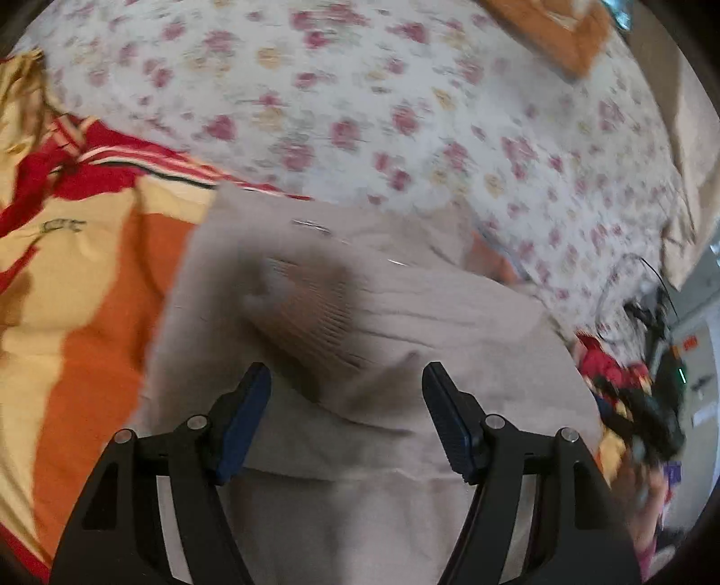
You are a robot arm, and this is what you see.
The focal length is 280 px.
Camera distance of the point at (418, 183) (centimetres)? 24.1
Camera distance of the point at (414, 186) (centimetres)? 24.3
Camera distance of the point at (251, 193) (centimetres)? 19.3
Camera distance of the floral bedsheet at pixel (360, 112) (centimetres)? 20.6
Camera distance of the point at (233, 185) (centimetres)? 19.1
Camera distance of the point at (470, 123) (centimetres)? 22.3
